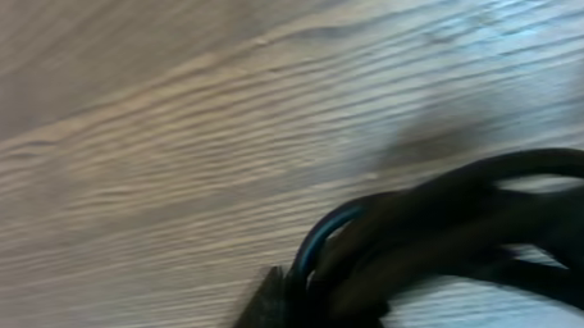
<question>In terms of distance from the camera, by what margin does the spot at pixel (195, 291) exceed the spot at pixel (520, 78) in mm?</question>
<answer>Around 79 mm deeper.</answer>
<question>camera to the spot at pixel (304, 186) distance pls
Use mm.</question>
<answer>Roughly 216 mm.</answer>
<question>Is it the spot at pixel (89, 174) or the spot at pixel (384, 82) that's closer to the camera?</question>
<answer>Looks like the spot at pixel (384, 82).</answer>
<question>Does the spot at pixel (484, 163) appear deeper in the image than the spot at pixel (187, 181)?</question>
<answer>no</answer>
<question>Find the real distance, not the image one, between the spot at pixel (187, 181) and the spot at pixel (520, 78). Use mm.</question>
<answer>Just about 178 mm.</answer>
